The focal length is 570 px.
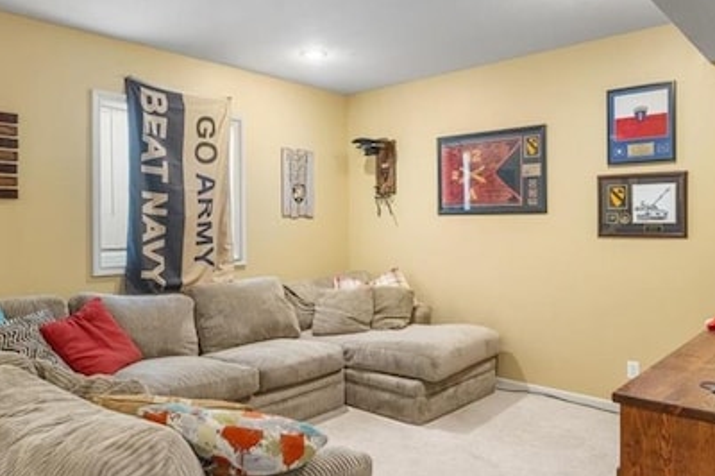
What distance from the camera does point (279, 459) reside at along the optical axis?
1312mm

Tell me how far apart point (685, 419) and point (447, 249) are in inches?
126

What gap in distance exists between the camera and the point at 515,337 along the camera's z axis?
4285 mm

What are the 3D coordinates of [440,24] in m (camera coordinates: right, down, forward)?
(0.51, -1.33, 3.50)

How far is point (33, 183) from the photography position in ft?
11.2

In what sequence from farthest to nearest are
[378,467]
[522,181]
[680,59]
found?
[522,181]
[680,59]
[378,467]

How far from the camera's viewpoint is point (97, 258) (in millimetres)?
3727

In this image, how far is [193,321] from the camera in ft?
12.6

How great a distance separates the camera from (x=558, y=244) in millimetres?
4062

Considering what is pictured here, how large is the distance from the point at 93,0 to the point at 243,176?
5.69 ft

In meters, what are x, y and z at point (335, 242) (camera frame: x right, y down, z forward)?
(-0.21, 0.04, 5.32)

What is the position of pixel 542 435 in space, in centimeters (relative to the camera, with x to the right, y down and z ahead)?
(109, 116, 340)

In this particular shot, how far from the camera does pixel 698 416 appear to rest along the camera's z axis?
1.51m

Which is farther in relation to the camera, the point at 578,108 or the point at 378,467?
the point at 578,108

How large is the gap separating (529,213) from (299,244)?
76.7 inches

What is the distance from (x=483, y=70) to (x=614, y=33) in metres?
1.02

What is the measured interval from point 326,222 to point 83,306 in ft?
7.69

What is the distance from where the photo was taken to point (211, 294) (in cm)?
396

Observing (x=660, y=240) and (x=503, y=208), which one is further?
(x=503, y=208)

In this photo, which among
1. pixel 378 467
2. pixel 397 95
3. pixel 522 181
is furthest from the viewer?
pixel 397 95

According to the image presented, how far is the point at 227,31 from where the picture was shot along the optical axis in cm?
362

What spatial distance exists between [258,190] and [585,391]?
2.86 m

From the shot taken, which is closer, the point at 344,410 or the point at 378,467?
the point at 378,467
